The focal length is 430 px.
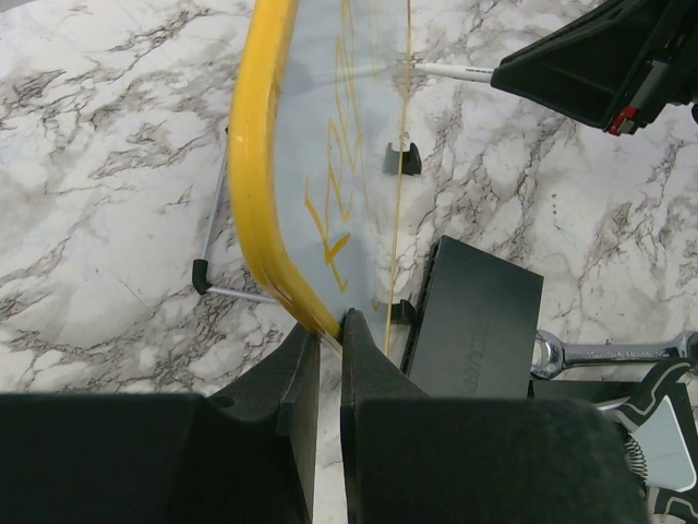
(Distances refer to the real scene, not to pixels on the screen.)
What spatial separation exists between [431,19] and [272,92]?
0.483 metres

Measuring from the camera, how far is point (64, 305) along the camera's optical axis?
11.52 inches

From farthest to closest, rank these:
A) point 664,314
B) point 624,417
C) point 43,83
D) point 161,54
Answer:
point 664,314
point 161,54
point 43,83
point 624,417

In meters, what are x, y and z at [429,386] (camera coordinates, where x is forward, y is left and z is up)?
(0.316, -0.057, -0.088)

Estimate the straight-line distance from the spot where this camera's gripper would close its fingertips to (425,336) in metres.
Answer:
0.191

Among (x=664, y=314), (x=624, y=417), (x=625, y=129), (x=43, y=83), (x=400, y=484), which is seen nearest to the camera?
(x=400, y=484)

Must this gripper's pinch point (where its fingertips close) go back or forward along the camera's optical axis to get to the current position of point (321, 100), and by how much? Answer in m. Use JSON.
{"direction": "back", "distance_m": 0.044}

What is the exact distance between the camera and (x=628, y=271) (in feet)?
1.415

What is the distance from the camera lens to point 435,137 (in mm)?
421

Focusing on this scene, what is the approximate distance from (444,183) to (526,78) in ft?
0.432

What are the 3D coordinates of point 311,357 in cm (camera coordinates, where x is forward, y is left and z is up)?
(10.1, 1.0, -2.1)

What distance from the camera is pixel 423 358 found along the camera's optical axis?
0.321 metres

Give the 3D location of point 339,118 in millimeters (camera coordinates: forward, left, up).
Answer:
(124, 4, 43)

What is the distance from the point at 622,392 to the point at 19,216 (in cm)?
48.5

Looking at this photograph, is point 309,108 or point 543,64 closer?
point 309,108

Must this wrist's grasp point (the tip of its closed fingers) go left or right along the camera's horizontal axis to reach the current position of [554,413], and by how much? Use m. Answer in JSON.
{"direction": "right", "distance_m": 0.023}

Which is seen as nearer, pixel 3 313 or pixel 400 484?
pixel 400 484

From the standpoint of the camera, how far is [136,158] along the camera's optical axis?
0.337 m

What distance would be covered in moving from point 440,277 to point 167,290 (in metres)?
0.209

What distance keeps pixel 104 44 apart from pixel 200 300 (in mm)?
240

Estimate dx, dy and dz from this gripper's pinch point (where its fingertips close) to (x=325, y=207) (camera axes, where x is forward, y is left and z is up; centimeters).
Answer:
(-3.5, 0.0, 3.5)

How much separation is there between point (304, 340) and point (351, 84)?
0.085m

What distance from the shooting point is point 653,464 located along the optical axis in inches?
12.46

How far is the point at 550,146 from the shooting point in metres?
0.458

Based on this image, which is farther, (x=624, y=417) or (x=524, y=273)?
(x=524, y=273)

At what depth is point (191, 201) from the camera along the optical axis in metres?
0.337

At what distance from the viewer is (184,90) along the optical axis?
366 mm
